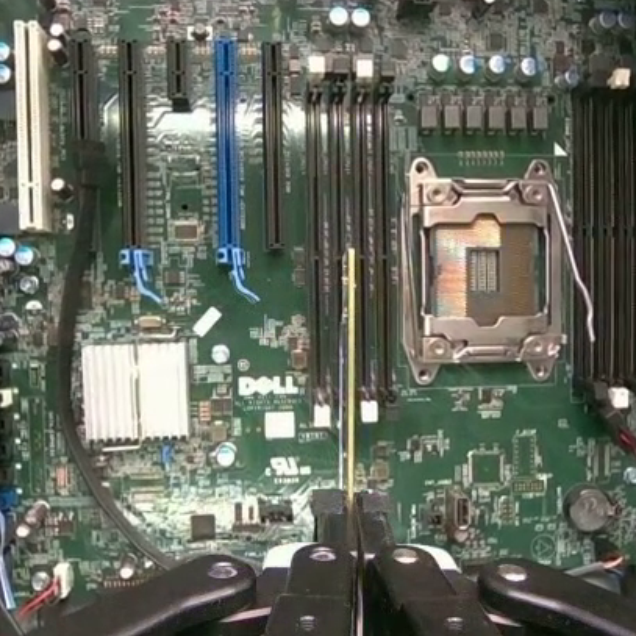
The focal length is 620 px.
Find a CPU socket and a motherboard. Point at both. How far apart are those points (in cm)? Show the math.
CPU socket: at (482, 252), depth ≈ 28.2 cm
Motherboard: at (303, 252), depth ≈ 27.8 cm
Difference across the image ≈ 8.2 cm
Depth difference = 28.2 − 27.8 = 0.4 cm
Straight-line distance = √(difference across the image² + depth difference²) = √(8.2² + 0.4²) = 8.2 cm
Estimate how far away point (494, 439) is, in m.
0.289
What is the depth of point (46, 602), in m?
0.266
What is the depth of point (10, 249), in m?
0.259
